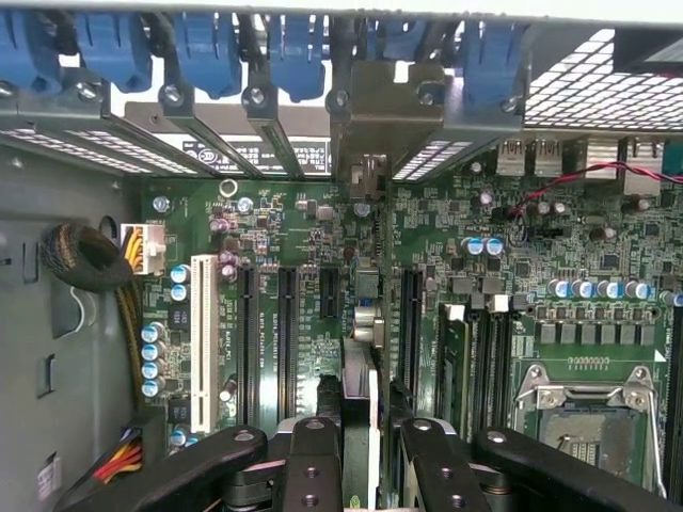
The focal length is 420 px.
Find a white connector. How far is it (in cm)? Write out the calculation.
Position in the image: (203, 264)
Opposite edges: (191, 344), (218, 344)
Size in the image = 218 - 191 = 27 px
Actual size: about 1.2 cm
Depth = focal length * actual size / size in the image = 420 * 1.2 / 27 = 18.7 cm
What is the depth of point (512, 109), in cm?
10.1
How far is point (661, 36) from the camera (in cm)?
7.2
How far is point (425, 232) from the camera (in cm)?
21.1
